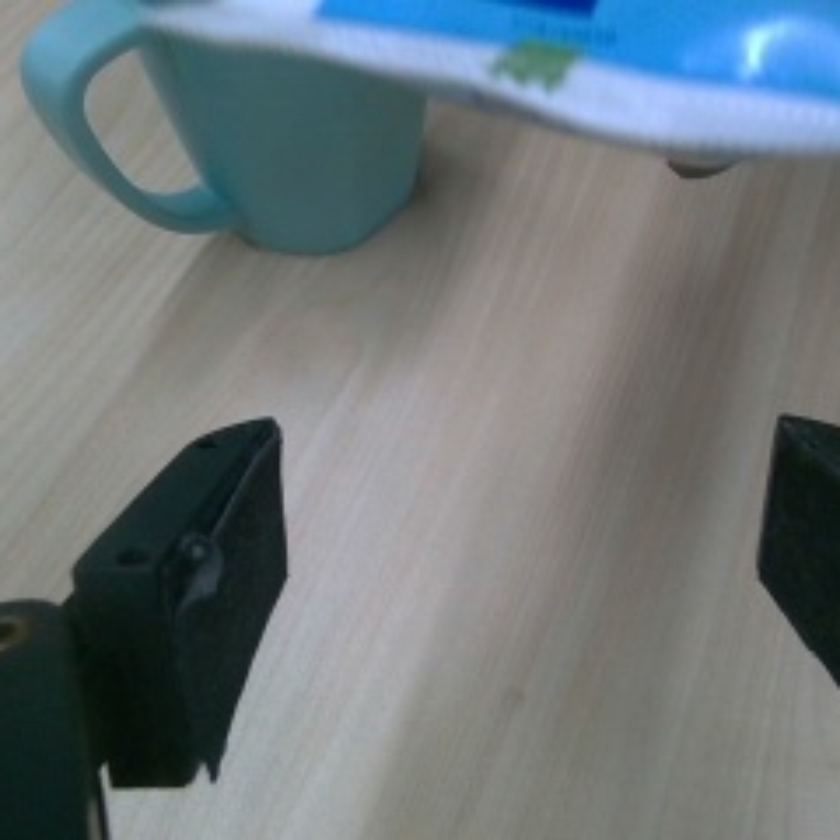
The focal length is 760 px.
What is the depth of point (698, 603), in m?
0.207
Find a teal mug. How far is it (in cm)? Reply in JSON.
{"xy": [299, 131], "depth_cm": 19.8}
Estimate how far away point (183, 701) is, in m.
0.070
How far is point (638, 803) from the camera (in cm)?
18.5
